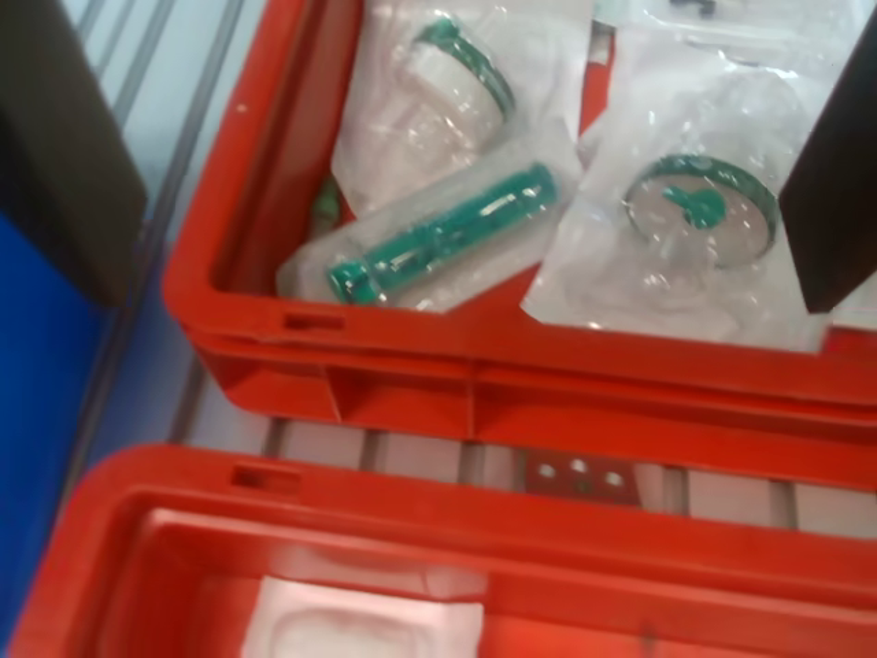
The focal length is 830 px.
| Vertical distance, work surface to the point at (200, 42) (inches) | 0 |
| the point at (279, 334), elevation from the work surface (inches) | 3 |
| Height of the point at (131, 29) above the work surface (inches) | 0 |
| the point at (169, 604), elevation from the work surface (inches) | 1 |
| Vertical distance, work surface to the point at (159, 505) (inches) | 3 |
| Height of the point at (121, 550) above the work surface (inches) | 3 |
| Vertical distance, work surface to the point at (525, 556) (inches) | 3 |
